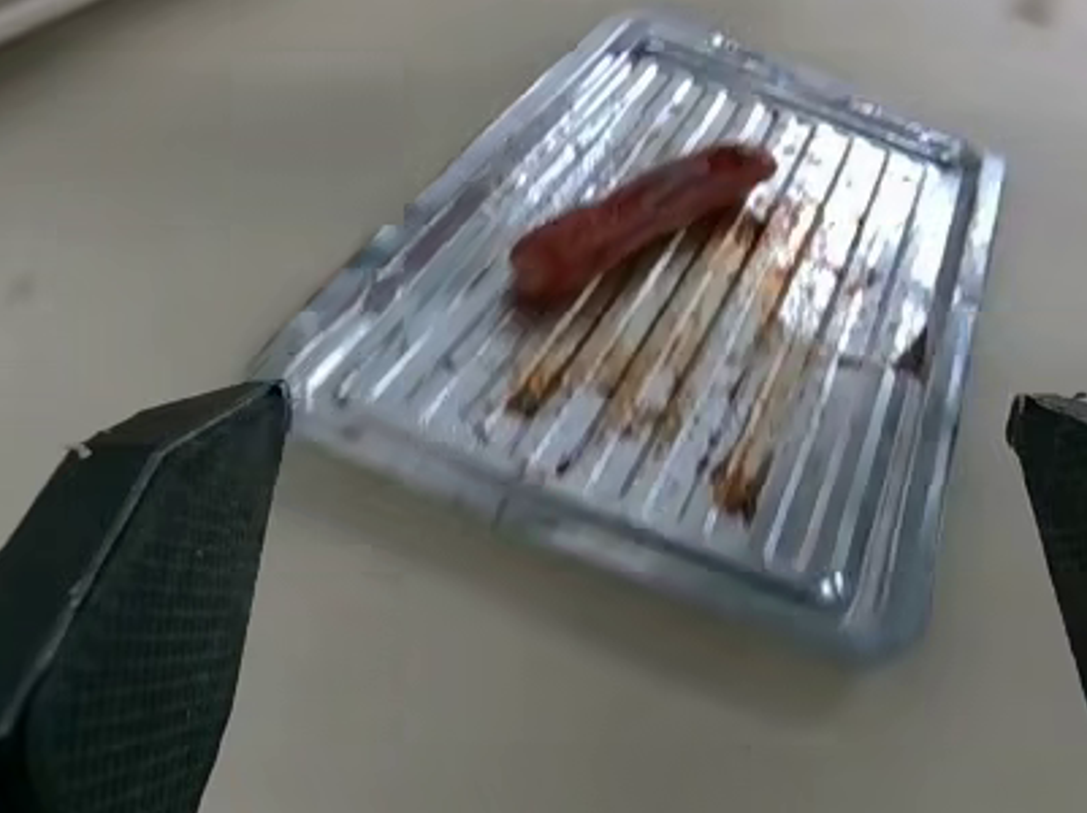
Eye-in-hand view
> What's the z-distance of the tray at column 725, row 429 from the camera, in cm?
25.4 centimetres
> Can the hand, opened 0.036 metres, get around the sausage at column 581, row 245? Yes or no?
Yes
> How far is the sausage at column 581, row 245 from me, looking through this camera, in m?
0.283 metres
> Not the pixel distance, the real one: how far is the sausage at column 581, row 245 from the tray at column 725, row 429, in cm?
6.5 centimetres
